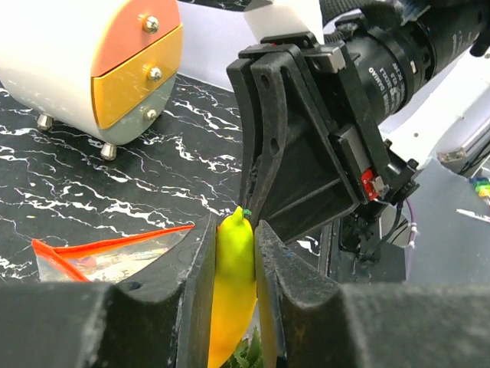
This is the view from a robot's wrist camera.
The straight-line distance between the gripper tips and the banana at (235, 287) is 2.5 centimetres.
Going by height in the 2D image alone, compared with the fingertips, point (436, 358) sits lower.
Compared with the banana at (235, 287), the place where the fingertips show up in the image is higher.
